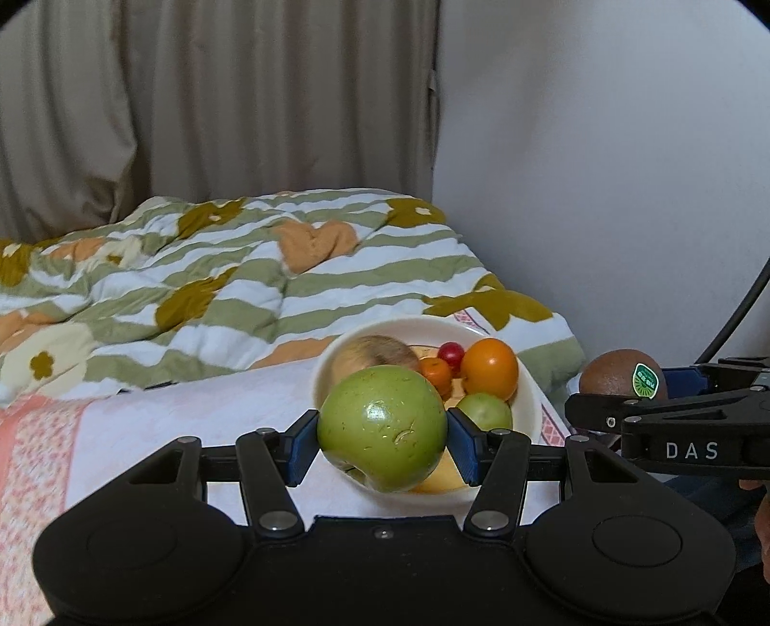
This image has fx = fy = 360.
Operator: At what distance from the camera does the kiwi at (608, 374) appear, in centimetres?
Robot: 16.0 centimetres
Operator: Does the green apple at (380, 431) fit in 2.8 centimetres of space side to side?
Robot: no
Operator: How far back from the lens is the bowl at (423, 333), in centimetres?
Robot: 36.6 centimetres
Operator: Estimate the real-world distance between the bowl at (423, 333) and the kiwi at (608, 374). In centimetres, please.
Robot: 22.0 centimetres
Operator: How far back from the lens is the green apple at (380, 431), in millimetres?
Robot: 121 millimetres
